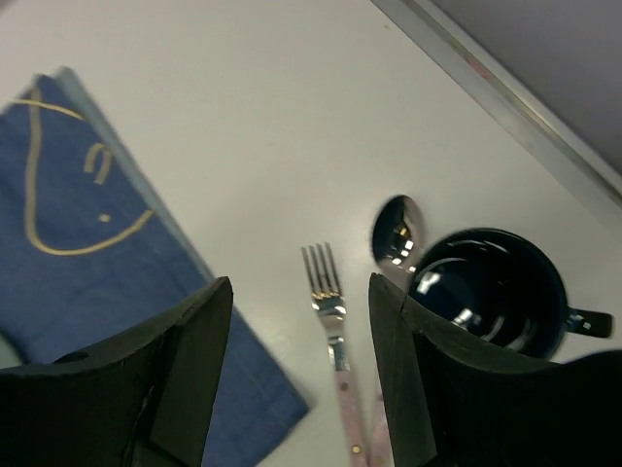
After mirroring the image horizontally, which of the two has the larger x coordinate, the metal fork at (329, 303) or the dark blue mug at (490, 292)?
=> The metal fork.
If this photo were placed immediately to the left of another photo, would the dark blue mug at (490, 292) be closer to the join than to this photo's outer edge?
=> Yes.
